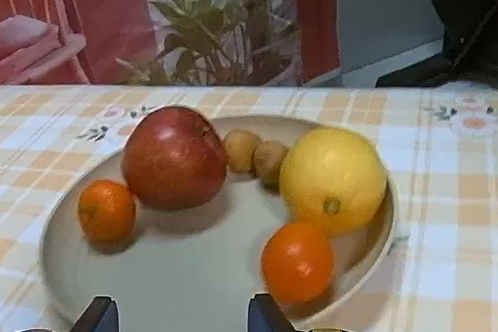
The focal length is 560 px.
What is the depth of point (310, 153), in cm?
27.8
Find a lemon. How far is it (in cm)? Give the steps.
Pixel: (331, 174)
Edge pixels: (285, 159), (381, 201)
Size in the image = √((381 - 285)² + (201 - 159)²) = 105 px
True size ≈ 5.3 cm
Distance = focal length · true size / size in the image = 560 · 5.3 / 105 = 28.3 cm
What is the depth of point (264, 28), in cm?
96.3
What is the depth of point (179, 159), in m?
0.311
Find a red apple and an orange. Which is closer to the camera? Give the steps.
Red apple: at (172, 164), depth ≈ 31.1 cm
Orange: at (298, 256), depth ≈ 25.2 cm
Compare the depths: 25.2 < 31.1
Closer to the camera: orange
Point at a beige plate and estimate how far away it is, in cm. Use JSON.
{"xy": [181, 280], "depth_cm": 29.9}
